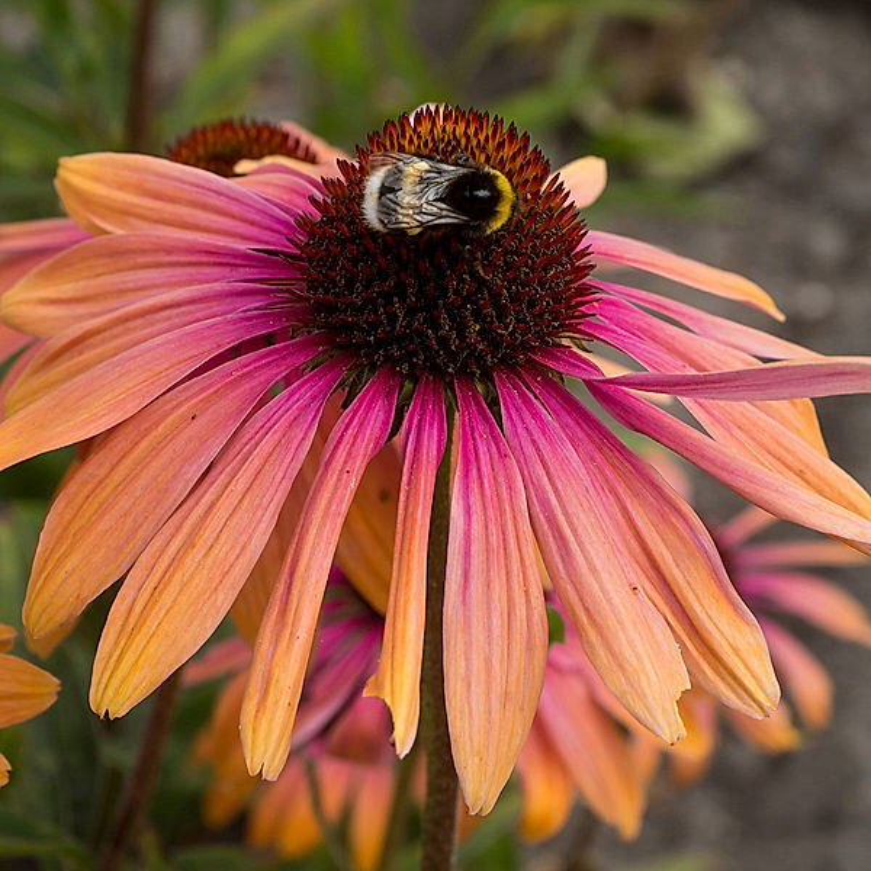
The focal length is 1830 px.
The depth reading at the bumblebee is 19.7 cm.
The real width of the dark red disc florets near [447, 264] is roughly 3.3 cm.
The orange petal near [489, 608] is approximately 1.0 cm in width.
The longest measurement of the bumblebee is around 1.6 cm.
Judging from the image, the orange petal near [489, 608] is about 4.3 cm long.
